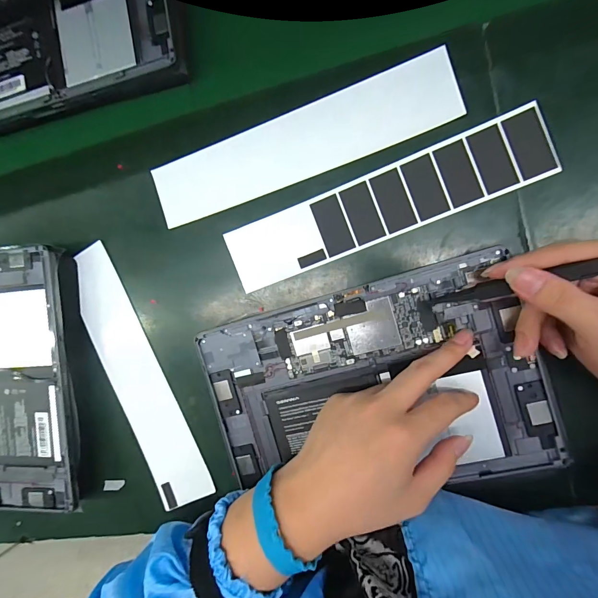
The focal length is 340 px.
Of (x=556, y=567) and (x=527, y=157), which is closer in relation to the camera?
(x=556, y=567)

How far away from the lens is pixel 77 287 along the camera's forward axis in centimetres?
34.1

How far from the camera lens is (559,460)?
0.807 feet

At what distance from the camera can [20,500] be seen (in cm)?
33.9

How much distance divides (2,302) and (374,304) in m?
0.376

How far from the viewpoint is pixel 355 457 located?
0.674ft

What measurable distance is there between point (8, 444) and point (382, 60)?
499mm

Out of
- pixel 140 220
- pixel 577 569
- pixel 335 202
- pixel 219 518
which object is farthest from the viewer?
pixel 140 220

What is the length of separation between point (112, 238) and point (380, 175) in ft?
0.857

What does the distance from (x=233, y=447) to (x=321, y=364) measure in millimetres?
108

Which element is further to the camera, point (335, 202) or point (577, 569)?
point (335, 202)

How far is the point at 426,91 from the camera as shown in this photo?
270mm

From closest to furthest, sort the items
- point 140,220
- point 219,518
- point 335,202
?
point 219,518, point 335,202, point 140,220

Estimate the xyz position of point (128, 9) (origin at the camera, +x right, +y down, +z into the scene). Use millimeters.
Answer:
(-152, -259, 302)

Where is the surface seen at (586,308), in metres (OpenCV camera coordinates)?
(0.166, 0.005, 0.195)

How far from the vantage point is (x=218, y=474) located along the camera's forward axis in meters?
0.324

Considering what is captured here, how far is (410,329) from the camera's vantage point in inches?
10.32

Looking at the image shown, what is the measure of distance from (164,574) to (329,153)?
13.49 inches

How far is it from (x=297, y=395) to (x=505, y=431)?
0.160 metres

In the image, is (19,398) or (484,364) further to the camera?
(19,398)

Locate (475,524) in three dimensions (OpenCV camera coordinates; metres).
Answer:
(0.111, 0.142, 0.212)

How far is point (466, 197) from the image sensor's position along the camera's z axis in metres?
0.271

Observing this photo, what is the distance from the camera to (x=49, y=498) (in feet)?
1.084
